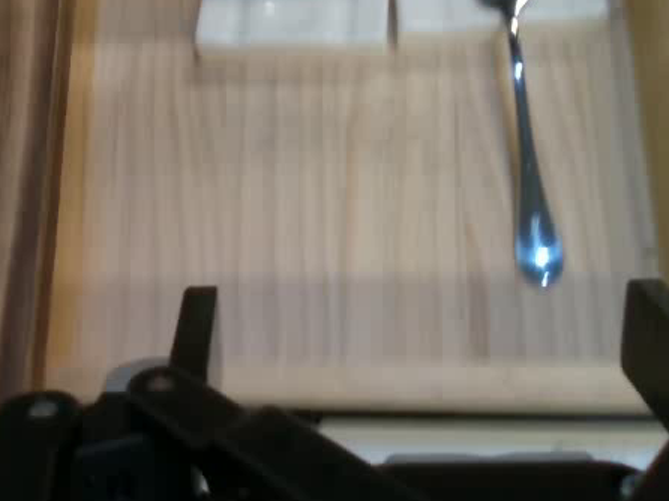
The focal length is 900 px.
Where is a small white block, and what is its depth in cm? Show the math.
Location: (318, 17)
Edge pixels: (198, 16), (387, 16)
Size in the image = 387 − 198 = 189 px
Real size ≈ 10.3 cm
Distance from the camera = focal length × real size ÷ size in the image = 900 × 10.3 ÷ 189 = 49.0 cm
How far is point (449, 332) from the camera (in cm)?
44.6
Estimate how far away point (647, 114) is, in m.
0.456
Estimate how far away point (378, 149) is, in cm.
47.9
